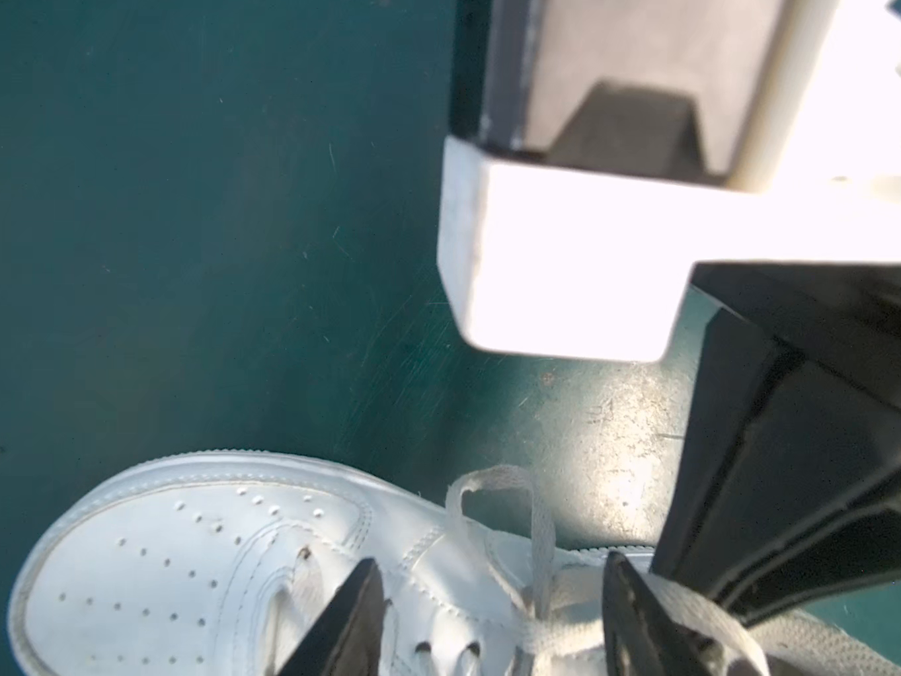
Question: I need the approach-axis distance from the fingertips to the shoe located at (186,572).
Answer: Depth-wise, along the approach, the shoe located at (186,572) lies in front of the fingers by 1.0 inches.

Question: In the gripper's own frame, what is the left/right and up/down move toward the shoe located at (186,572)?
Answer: The sideways and vertical offset from the gripper's axis to the shoe located at (186,572) is 3.4 inches to the left and 1.2 inches down.

